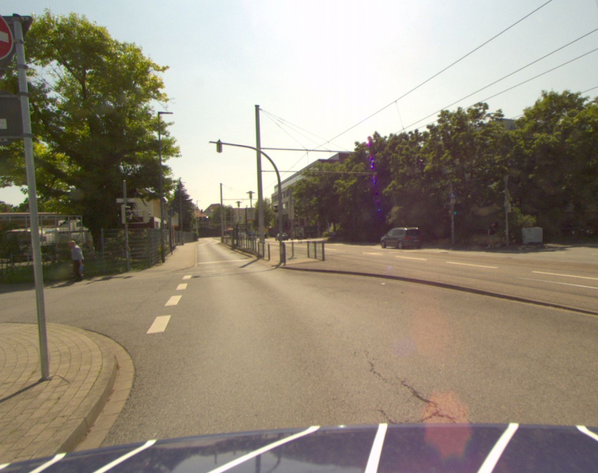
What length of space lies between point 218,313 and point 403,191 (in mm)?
27183

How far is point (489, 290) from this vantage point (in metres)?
8.88

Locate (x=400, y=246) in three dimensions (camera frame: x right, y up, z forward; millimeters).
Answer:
(7786, -774, 28024)

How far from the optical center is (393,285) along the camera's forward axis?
37.3ft

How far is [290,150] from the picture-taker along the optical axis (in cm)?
2768

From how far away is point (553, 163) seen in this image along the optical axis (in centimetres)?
3182

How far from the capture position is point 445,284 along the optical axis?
10.2m

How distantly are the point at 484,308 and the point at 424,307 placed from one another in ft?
4.12

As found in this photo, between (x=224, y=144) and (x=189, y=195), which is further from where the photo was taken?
(x=189, y=195)

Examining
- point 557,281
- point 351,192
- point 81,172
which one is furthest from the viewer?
point 351,192

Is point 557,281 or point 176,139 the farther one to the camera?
point 176,139

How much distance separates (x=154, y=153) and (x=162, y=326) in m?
23.8

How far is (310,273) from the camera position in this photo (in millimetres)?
15920

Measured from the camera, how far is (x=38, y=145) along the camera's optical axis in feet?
88.2

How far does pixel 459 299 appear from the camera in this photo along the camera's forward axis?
27.8 ft

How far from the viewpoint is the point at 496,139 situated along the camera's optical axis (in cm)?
2623

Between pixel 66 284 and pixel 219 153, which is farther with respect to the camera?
pixel 219 153

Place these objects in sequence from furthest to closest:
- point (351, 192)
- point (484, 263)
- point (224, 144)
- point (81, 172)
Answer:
point (351, 192)
point (81, 172)
point (224, 144)
point (484, 263)

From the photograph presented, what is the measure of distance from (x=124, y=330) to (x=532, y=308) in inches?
307

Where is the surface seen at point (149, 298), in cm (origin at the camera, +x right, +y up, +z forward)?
(-408, -179, 1240)

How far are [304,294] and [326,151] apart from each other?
61.6 ft

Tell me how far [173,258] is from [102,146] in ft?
29.7

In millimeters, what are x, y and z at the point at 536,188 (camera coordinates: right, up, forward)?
(20470, 4160, 29666)
